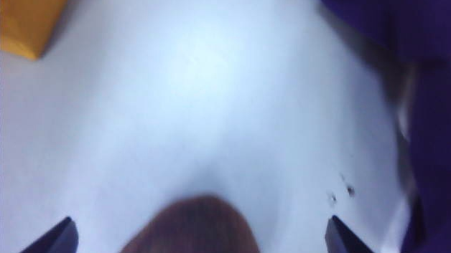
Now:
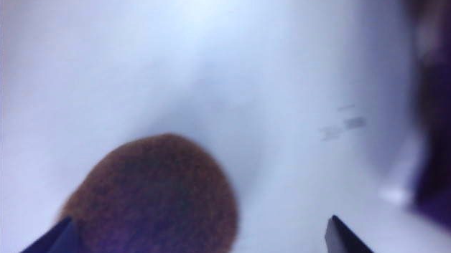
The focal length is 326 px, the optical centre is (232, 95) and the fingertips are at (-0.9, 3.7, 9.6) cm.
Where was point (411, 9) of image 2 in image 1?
[390, 94]
